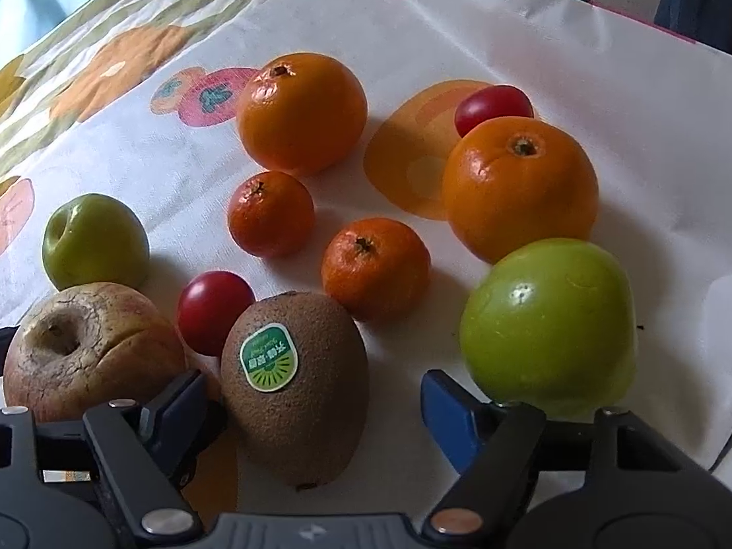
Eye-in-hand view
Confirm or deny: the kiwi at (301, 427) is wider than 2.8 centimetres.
Yes.
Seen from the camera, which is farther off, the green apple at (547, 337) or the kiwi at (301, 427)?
The kiwi is more distant.
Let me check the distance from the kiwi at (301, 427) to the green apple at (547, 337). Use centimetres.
My estimate is 7 centimetres.
